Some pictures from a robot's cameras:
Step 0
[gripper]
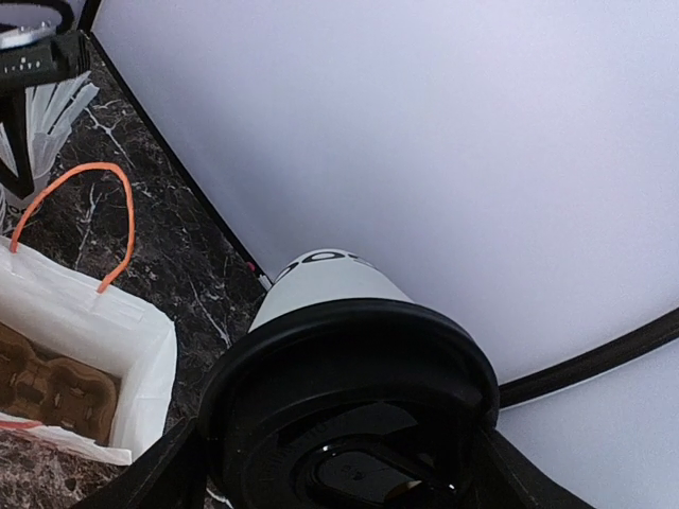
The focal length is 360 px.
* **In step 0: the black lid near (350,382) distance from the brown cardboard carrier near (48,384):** 18.2 inches
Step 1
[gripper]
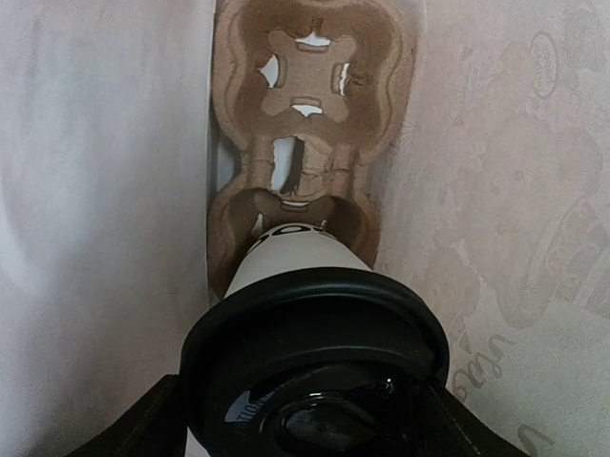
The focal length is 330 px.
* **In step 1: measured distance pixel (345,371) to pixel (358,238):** 5.6 inches
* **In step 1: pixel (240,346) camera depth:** 3.0 inches
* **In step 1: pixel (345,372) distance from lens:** 3.0 inches
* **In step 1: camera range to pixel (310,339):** 2.9 inches
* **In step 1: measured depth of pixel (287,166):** 8.0 inches
